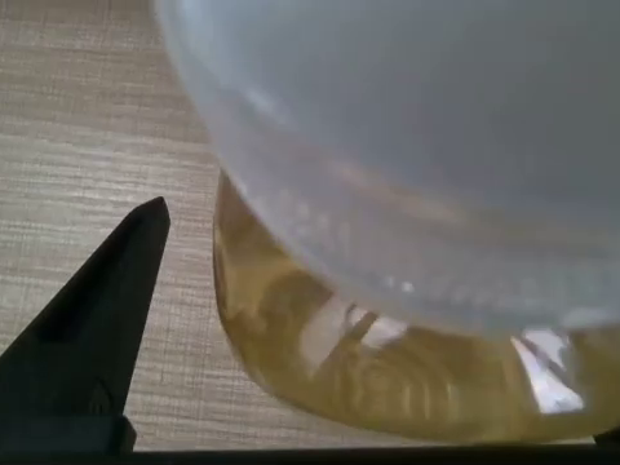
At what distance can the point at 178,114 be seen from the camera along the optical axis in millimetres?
224

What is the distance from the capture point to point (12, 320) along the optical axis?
0.651ft

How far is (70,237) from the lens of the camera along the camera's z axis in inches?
8.19

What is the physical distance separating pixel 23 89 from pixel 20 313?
0.12 metres

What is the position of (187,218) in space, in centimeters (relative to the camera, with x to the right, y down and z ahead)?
(-6.2, -0.7, 21.1)

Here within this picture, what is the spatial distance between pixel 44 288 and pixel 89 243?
0.100 ft

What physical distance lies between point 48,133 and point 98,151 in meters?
0.03

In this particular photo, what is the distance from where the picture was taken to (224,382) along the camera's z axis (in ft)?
0.64

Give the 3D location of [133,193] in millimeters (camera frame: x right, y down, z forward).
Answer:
(-91, -20, 214)

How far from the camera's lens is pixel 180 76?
0.23 metres

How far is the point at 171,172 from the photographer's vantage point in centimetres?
21.6

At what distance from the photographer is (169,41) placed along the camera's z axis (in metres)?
0.23

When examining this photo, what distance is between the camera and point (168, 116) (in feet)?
0.73

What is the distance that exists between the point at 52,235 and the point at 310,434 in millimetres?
160

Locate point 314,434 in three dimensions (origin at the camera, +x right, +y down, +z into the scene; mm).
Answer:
(2, 92, 190)

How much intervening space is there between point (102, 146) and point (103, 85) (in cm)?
3.6

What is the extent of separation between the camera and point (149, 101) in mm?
226

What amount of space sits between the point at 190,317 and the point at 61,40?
0.575 feet
